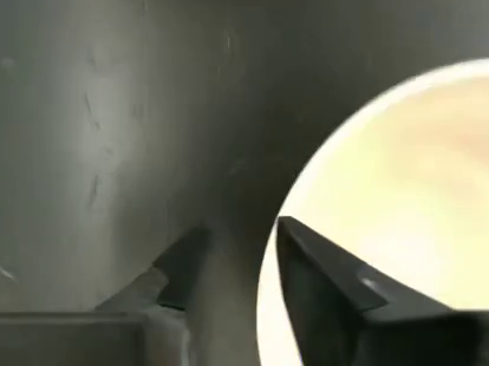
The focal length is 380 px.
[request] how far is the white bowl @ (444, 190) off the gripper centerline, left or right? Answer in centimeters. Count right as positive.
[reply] +7.7
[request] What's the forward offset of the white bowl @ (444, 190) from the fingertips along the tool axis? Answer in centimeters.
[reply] 3.4
